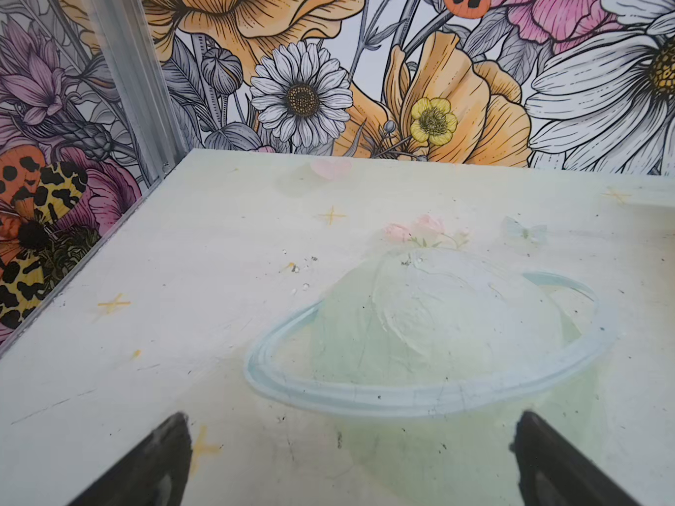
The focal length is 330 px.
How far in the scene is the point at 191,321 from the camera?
0.257 m

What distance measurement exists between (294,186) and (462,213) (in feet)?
0.621

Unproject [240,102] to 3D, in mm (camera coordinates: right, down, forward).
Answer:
(-125, -183, 435)

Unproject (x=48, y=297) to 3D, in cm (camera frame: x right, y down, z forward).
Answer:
(-27.9, 4.0, 33.9)

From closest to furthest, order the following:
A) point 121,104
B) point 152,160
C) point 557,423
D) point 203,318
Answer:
point 557,423, point 203,318, point 121,104, point 152,160

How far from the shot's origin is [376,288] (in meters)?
0.277

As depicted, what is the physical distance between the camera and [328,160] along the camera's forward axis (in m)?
0.424

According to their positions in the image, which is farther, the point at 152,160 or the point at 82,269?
the point at 152,160

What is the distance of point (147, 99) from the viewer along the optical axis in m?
0.425

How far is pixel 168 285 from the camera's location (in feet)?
0.936

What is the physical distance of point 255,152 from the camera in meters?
0.475

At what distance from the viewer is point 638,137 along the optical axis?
1.252 ft

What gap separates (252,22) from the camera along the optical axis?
1.236 ft

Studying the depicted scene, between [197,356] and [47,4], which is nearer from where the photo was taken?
[197,356]

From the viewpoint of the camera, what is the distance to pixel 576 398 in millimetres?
204

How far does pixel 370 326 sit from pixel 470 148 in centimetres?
29.1

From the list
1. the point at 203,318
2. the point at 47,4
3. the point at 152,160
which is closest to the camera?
the point at 203,318

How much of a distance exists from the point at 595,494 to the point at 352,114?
0.417 metres

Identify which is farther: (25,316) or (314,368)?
(25,316)

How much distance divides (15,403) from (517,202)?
447mm

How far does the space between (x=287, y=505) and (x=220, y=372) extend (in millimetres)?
88

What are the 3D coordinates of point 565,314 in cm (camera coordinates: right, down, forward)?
(18.0, 4.6, 25.2)

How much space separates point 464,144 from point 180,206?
348 millimetres
